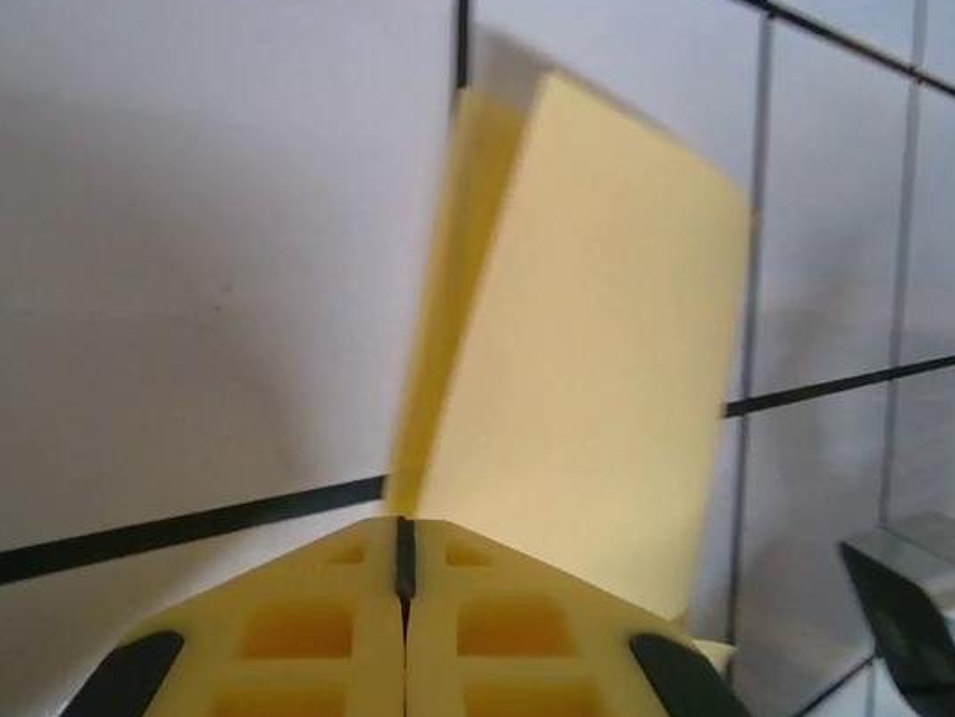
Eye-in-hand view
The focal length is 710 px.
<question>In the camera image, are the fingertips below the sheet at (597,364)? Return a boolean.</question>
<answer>True</answer>
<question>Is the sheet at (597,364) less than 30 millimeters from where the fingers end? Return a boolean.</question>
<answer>False</answer>
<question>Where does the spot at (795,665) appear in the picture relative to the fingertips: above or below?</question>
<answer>Below</answer>
